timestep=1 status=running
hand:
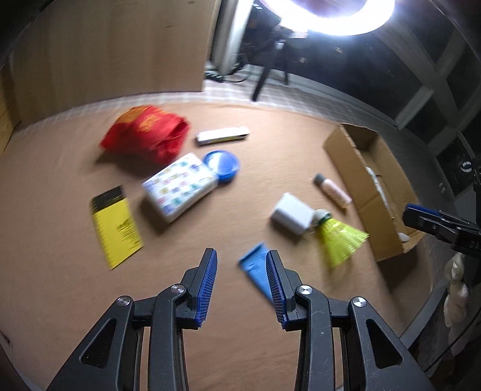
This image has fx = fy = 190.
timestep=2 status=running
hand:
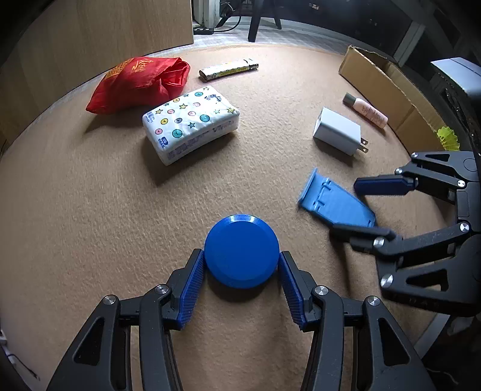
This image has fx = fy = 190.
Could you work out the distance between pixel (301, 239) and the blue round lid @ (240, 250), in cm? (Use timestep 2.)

about 5cm

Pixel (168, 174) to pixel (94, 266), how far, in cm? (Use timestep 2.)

about 10cm

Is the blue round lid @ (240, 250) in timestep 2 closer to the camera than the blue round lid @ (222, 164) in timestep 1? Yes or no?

yes

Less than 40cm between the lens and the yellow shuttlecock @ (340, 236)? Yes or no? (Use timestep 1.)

yes

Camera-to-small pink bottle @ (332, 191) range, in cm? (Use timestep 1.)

about 27cm

